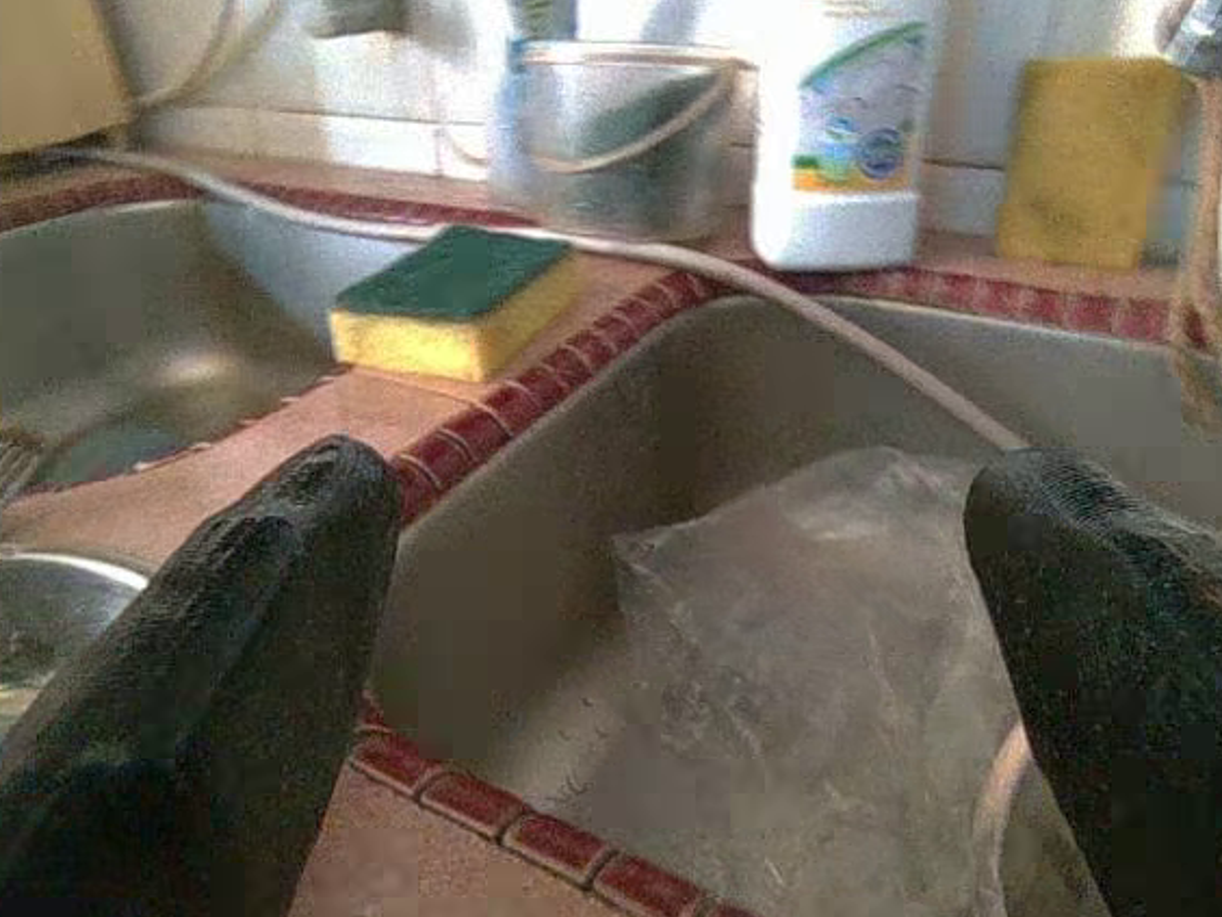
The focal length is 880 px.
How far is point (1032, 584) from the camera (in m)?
0.086
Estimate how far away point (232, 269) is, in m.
0.638
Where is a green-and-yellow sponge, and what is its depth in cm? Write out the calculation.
Location: (460, 304)
Endpoints: (348, 288), (555, 314)
Size in the image = √((555 − 348)² + (314 − 288)²) = 209 px
Actual size ≈ 8.2 cm
Depth = focal length × actual size ÷ size in the image = 880 × 8.2 ÷ 209 = 34.5 cm
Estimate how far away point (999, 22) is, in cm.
40.8
